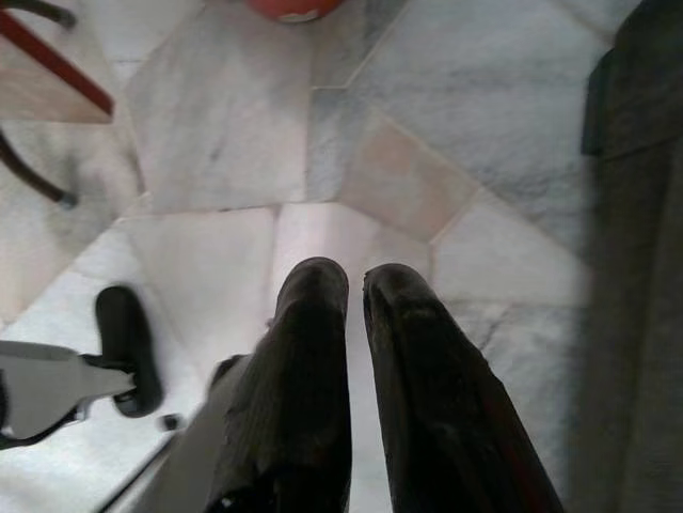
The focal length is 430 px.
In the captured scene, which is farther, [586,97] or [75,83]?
[586,97]

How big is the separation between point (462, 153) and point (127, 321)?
0.561 meters

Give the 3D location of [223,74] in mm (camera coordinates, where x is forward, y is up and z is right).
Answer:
(634, 260, -176)

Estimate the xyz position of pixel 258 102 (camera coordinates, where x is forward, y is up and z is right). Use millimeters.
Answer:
(635, 219, -123)

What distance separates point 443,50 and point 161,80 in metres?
0.420

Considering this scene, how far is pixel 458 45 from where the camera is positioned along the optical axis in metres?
0.627

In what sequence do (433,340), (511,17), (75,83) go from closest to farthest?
(433,340), (75,83), (511,17)

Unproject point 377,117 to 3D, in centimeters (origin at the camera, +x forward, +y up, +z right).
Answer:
(63.3, 19.6, 5.2)

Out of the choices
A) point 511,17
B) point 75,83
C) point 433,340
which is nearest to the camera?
point 433,340

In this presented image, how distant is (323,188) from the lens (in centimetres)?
63.9

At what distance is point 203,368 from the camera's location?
0.645 m

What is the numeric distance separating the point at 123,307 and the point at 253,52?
0.428 metres

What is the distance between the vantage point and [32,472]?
2.173ft

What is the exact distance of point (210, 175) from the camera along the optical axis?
639 mm

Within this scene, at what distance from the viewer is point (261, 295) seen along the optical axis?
25.41 inches

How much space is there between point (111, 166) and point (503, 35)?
61.1cm

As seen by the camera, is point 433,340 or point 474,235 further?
point 474,235

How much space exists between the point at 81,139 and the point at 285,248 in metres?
0.345

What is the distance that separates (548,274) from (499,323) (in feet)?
0.350

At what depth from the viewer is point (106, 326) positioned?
0.642 metres

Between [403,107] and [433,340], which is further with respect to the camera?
[403,107]

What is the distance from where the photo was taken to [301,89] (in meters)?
0.633

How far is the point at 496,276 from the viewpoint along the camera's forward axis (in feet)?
2.175
